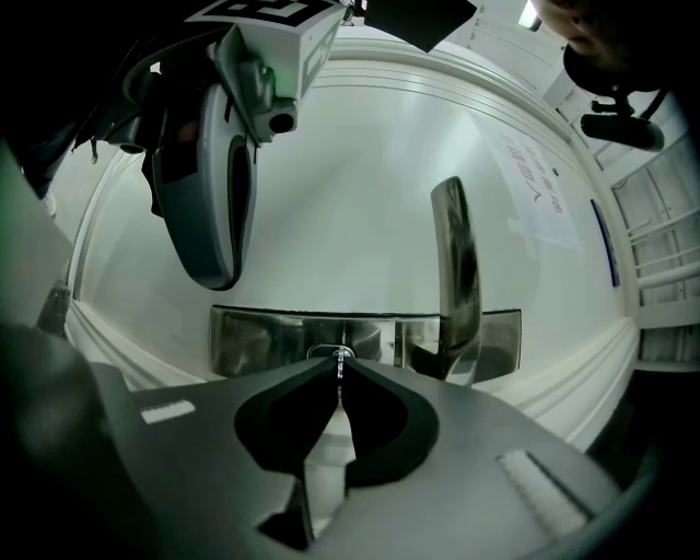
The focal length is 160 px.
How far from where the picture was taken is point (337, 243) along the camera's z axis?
0.161 metres

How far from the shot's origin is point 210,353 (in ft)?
0.455

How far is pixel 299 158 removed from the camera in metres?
0.186

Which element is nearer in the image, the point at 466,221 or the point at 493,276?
the point at 466,221

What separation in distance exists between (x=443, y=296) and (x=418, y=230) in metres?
0.093

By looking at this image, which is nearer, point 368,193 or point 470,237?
point 470,237

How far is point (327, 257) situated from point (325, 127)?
0.211 meters

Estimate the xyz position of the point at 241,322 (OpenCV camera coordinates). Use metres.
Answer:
(-0.106, 0.046, 0.144)

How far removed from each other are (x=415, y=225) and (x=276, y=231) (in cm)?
14.8

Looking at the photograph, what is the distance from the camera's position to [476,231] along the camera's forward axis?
16.0 cm

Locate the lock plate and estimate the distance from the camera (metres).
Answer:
(263, 341), 0.140 metres

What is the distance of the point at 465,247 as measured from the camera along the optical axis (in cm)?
8.2

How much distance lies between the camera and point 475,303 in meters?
0.076

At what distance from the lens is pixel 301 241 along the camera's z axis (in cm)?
16.3

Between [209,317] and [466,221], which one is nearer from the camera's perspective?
[466,221]

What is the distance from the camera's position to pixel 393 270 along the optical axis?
15.5 cm

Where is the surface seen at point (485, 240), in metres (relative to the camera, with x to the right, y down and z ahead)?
(0.160, -0.042, 0.158)

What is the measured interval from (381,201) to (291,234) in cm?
10.3
